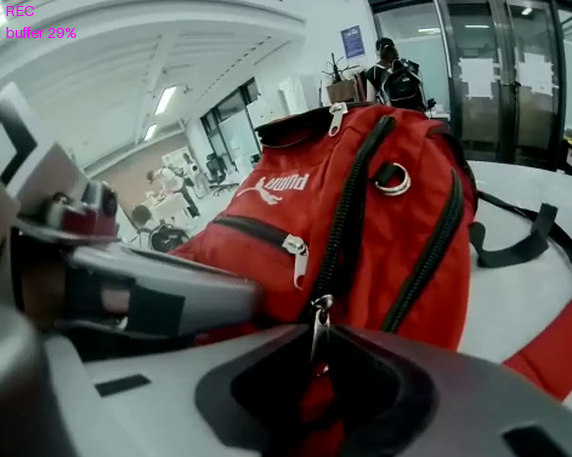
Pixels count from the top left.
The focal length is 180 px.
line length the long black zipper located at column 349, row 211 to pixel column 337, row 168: 1.6 inches
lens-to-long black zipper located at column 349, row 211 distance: 4.8 inches
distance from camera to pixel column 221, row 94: 165.1 inches
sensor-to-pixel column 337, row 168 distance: 5.4 inches
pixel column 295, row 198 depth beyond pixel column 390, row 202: 2.3 inches
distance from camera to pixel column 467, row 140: 66.1 inches
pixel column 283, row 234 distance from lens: 6.1 inches
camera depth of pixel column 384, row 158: 5.5 inches
